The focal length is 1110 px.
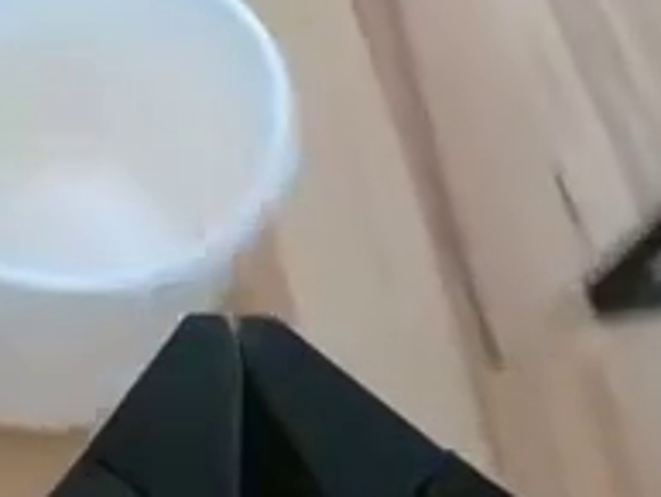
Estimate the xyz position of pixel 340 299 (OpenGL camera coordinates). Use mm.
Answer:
(1, -14, -308)

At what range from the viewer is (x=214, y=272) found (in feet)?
0.670

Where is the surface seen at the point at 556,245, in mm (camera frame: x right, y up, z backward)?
(63, 2, -338)

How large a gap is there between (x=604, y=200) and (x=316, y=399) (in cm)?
27.9

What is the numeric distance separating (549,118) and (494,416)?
10.5 cm

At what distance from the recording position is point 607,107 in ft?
1.216

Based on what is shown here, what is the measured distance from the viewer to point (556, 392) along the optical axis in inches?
12.39

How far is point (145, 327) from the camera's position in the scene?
21.4 cm

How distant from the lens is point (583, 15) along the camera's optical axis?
389mm

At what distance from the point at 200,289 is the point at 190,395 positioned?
12.2 centimetres

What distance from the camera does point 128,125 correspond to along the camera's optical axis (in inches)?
9.57

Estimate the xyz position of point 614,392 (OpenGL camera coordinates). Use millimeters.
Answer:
(75, -38, -320)

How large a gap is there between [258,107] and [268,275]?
0.088 metres

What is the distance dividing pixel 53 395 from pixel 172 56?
0.258ft

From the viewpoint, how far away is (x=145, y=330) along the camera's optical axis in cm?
21.6

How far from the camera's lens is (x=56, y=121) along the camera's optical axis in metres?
0.240

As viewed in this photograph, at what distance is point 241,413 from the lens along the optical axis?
0.085 m
